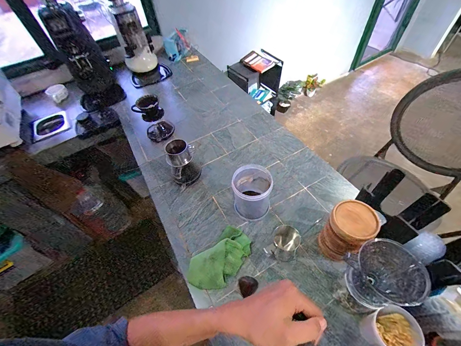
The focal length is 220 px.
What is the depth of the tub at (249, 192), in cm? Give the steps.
Endpoints: (252, 164), (252, 220)
Real size ≈ 17.7 cm
Size in the image = 220 - 164 = 56 px
Depth = focal length · real size / size in the image = 220 · 17.7 / 56 = 69.5 cm
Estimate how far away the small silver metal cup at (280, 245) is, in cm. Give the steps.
Endpoints: (292, 227), (275, 259)
Real size ≈ 10.2 cm
Size in the image = √((292 - 275)² + (259 - 227)²) = 36 px
Depth = focal length · real size / size in the image = 220 · 10.2 / 36 = 62.3 cm
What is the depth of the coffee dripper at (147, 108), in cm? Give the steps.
Endpoints: (130, 109), (163, 109)
Real size ≈ 13.3 cm
Size in the image = 163 - 130 = 33 px
Depth = focal length · real size / size in the image = 220 · 13.3 / 33 = 88.7 cm
